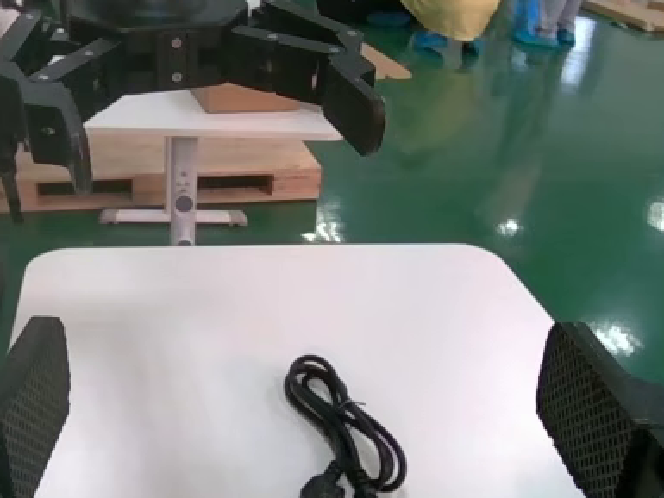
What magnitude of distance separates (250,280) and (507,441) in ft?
1.11

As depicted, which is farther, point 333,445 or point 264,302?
point 264,302

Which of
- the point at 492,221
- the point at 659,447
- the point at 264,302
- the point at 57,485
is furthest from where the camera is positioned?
the point at 492,221

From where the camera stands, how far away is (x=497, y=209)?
2758 millimetres

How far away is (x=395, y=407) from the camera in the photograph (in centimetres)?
67.7

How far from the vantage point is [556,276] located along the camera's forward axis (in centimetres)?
237.1

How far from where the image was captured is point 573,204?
2.81m

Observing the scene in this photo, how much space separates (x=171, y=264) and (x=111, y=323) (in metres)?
0.12

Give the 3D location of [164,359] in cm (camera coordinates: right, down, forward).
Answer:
(-16.5, 10.8, 72.1)

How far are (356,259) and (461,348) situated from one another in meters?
0.19

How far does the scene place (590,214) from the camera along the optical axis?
8.999ft

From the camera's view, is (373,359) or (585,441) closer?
(585,441)

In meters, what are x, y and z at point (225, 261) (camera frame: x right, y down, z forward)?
(-0.127, 0.015, 0.878)

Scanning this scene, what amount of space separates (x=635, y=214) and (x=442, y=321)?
7.161 feet

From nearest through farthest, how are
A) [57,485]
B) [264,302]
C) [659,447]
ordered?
[659,447] → [57,485] → [264,302]

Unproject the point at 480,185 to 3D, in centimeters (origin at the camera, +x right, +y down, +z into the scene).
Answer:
(55.1, -23.6, 292.4)

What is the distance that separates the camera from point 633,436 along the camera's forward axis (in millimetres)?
117

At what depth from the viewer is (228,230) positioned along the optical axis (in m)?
2.52

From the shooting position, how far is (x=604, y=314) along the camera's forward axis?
7.235 ft

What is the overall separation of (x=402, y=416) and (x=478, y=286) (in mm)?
232

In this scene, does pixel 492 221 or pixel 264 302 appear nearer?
pixel 264 302

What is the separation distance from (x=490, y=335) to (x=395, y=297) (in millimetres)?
112

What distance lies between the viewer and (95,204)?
246.7cm
